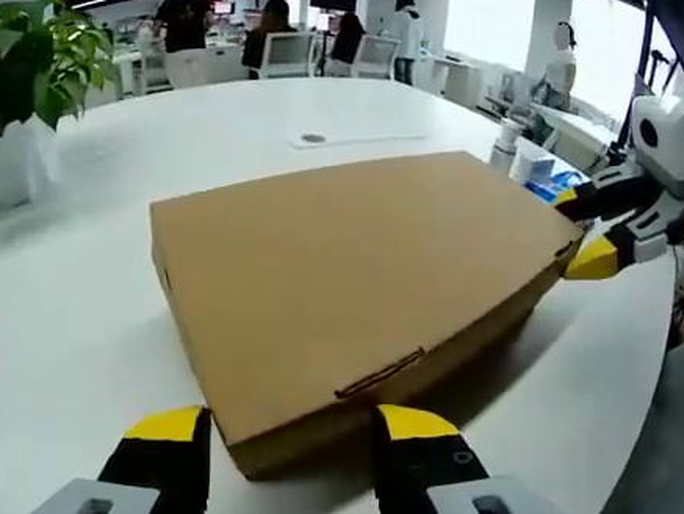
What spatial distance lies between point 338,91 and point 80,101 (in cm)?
70.9

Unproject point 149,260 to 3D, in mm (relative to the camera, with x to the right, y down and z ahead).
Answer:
(-174, 3, 264)

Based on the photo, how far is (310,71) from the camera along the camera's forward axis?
8.318ft

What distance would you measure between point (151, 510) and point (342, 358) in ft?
0.26

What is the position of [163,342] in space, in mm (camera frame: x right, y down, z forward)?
(-125, 61, 205)

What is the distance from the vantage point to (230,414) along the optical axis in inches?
3.60

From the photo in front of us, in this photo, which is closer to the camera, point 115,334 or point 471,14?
point 115,334

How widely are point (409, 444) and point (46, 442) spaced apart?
0.719ft

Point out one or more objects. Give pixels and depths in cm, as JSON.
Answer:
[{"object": "flat brown cardboard shoe box", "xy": [352, 284], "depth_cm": 14.3}]

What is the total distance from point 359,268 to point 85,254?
0.28 m

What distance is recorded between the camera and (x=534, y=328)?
0.27m

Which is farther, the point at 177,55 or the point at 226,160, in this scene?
the point at 177,55

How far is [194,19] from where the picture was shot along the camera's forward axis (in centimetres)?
196.5

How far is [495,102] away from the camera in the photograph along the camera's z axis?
3.84 metres

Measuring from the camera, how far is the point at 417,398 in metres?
0.20

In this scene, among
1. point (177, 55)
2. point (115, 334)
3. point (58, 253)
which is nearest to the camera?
point (115, 334)

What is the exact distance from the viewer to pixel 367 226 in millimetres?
178

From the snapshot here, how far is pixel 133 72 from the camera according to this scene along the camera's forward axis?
2.30 meters
